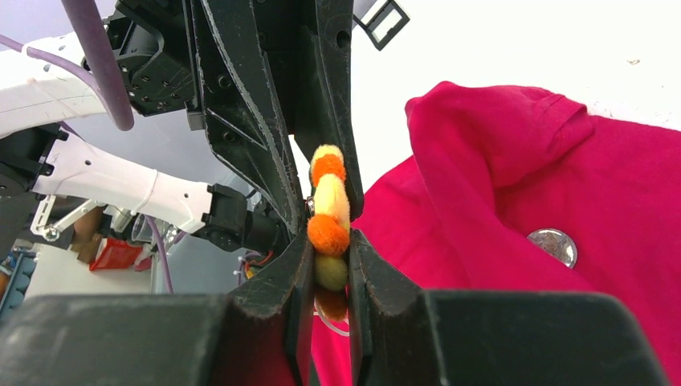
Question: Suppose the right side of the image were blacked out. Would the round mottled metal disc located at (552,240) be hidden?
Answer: Yes.

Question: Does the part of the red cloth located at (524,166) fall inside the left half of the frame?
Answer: No.

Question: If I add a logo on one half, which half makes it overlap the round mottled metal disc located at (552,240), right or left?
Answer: Right.

